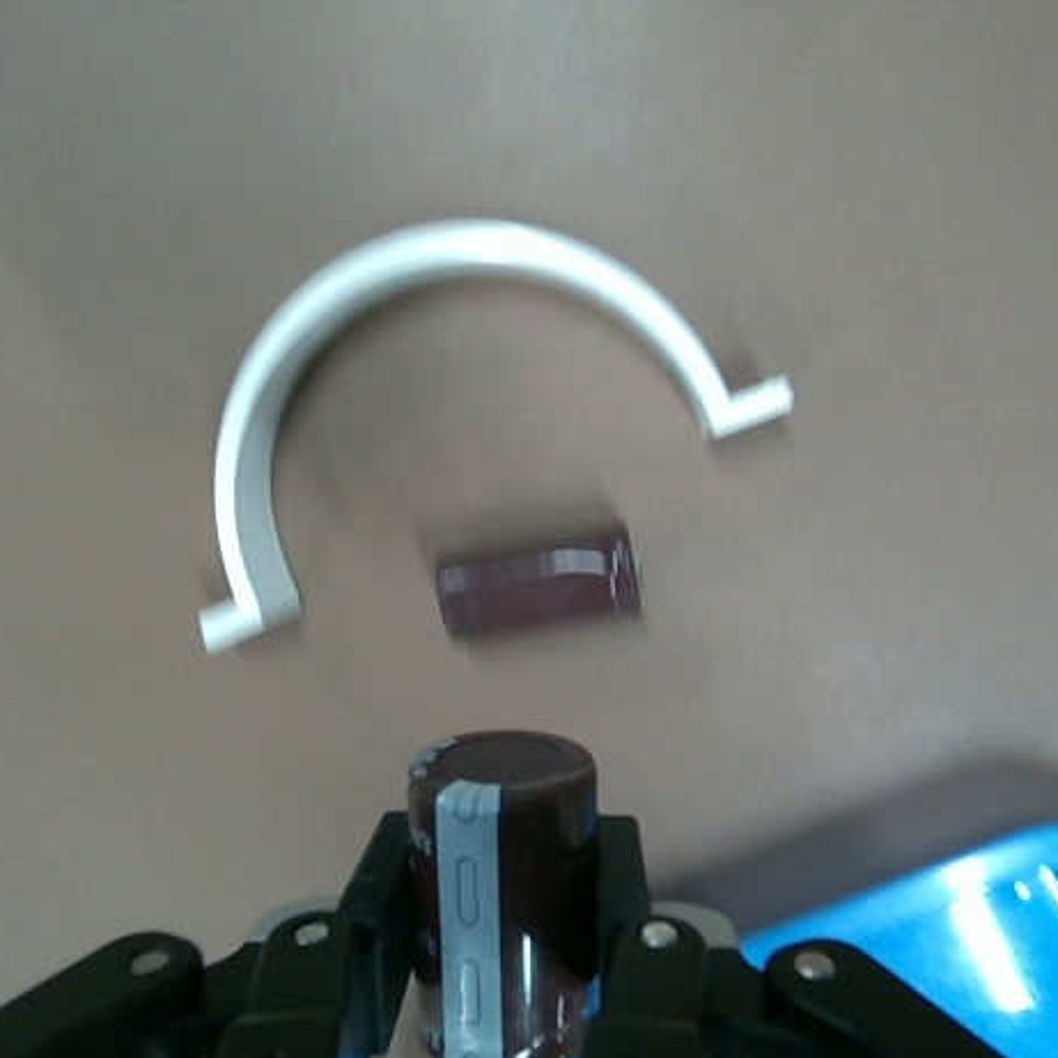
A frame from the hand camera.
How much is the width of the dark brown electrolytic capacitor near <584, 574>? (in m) Around 0.023 m, I'd say.
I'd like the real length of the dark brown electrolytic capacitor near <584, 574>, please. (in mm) It's about 61 mm long.
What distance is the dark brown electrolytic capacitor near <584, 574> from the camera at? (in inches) It's roughly 10.7 in from the lens.
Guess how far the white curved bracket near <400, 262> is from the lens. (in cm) 26.4 cm.
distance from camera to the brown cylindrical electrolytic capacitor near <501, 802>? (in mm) About 128 mm from the camera.
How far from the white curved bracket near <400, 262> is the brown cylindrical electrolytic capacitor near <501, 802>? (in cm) Estimated: 18.8 cm.
